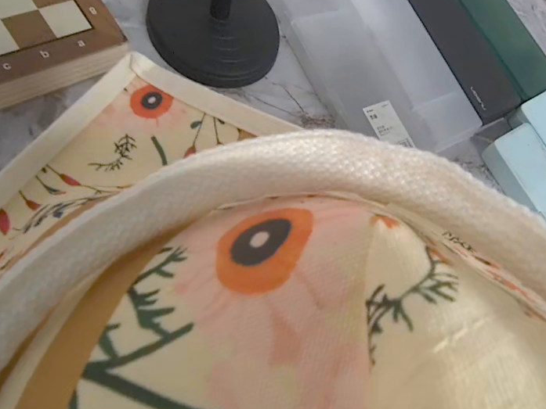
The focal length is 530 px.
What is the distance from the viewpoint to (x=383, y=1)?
0.537m

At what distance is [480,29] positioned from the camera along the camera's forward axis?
21.88 inches

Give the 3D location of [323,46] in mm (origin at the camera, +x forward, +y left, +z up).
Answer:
(498, -52, 138)

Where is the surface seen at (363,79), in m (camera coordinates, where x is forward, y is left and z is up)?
(0.493, -0.089, 0.110)

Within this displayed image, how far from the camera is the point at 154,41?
0.472 metres

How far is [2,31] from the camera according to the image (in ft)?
1.360

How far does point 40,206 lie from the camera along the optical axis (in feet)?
1.268

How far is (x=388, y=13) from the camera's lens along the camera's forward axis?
53.3 cm

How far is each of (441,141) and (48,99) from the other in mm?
327

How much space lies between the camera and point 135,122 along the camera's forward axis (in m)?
0.425

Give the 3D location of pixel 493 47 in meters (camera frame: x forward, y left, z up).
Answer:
(0.550, -0.245, 0.163)

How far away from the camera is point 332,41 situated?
0.503 meters

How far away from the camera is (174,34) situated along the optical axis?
1.542 ft
